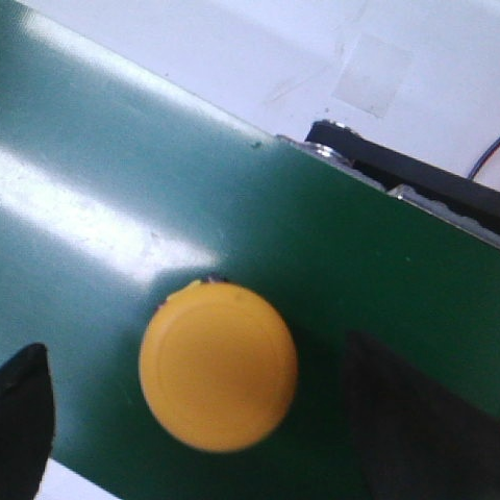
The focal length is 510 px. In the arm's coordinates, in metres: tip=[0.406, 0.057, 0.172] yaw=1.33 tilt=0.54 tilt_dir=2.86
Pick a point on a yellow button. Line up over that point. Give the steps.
Yellow button: at (217, 354)
Going straight down, the gripper lands at: (201, 369)
Offset right in the image ≈ 0.004 m
Offset up in the image ≈ 0.004 m
Image right, in the arm's axes = (cos(yaw), sin(yaw)) = (cos(1.33), sin(1.33)) = (0.238, 0.971)
Image up, in the arm's axes = (-sin(yaw), cos(yaw)) = (-0.971, 0.238)
Move = offset right × image right + offset up × image up = 0.004 × (0.238, 0.971) + 0.004 × (-0.971, 0.238) = (-0.003, 0.005) m
Goal = tip + move = (0.406, 0.057) + (-0.003, 0.005) = (0.403, 0.062) m
Length of the move = √((-0.003)² + 0.005²) = 0.006 m
Lined up to begin with (within 0.02 m)? 0.006 < 0.02, so yes
